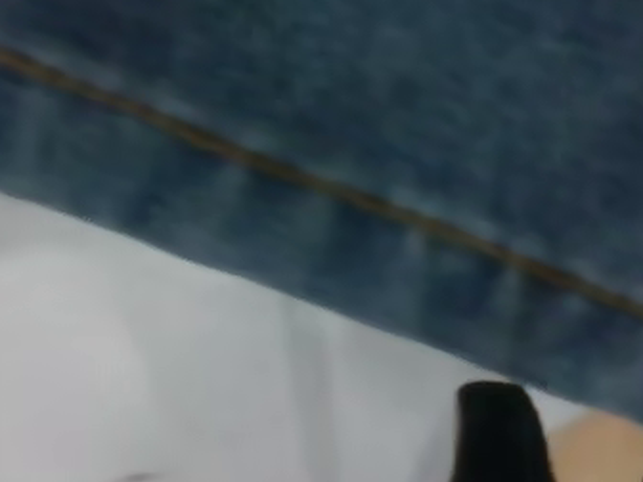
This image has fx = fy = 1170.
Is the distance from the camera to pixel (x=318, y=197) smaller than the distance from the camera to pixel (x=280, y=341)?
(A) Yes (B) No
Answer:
A
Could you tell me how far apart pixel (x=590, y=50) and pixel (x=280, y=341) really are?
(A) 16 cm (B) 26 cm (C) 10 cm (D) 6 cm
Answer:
D
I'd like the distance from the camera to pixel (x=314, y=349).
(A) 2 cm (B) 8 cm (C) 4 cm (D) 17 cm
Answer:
D
